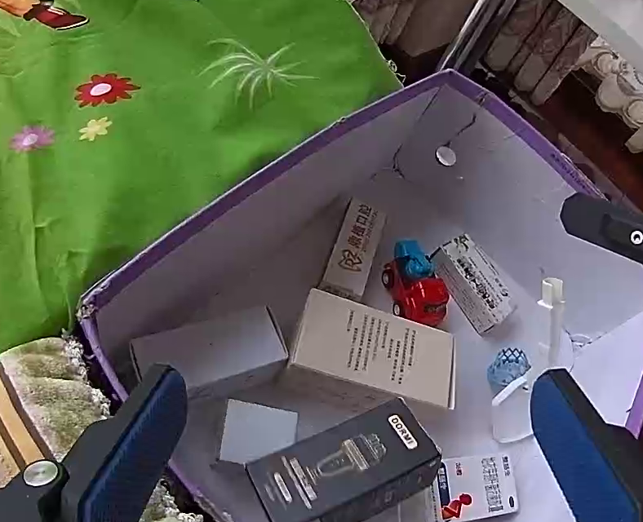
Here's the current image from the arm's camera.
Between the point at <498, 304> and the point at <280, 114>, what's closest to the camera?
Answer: the point at <280, 114>
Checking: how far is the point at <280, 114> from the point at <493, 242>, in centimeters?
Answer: Straight line: 22.5 centimetres.
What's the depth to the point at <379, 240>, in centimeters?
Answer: About 39.0 centimetres.
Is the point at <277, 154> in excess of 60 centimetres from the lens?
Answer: no
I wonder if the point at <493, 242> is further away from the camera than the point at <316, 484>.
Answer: yes
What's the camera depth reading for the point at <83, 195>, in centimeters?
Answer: Around 21.6 centimetres.
